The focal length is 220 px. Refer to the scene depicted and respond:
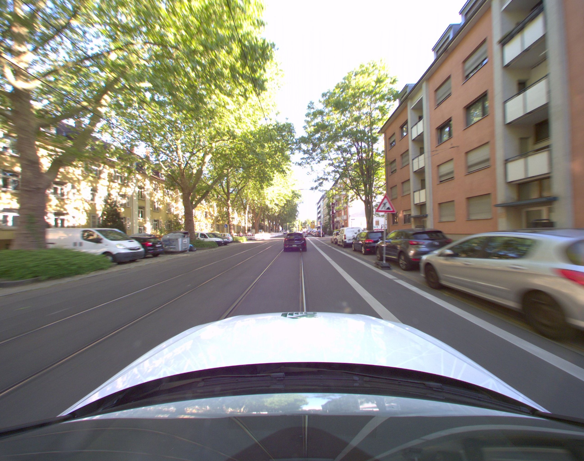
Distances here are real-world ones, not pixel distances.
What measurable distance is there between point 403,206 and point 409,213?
40.8 inches

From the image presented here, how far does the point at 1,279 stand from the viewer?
7.33 meters

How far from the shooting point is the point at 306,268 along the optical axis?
8737mm

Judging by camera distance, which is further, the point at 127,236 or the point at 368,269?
the point at 127,236

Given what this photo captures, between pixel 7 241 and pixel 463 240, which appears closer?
pixel 463 240

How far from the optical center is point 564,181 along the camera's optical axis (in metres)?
8.63

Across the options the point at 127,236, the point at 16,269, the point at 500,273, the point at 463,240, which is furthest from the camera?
the point at 127,236

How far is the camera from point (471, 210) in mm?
13743

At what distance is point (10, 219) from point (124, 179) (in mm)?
11835

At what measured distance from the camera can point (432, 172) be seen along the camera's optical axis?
57.0ft

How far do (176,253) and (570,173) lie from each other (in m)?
21.9

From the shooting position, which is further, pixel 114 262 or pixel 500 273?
pixel 114 262

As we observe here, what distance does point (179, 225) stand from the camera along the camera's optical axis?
35947 millimetres

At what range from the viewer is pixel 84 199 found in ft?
75.4

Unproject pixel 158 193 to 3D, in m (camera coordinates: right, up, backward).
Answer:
(-22.24, 5.73, -35.46)

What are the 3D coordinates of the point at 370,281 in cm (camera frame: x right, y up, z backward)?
(219, -153, -643)

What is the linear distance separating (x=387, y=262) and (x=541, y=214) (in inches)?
290

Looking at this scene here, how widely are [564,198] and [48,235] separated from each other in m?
21.1

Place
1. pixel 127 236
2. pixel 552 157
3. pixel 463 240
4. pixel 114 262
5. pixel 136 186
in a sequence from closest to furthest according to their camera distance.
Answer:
pixel 463 240
pixel 552 157
pixel 114 262
pixel 127 236
pixel 136 186

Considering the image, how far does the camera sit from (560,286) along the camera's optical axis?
2.89 metres

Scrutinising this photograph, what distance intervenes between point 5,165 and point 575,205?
3451 cm

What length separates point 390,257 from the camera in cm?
922

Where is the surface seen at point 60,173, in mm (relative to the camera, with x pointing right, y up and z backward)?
(-10803, 2542, -10041)
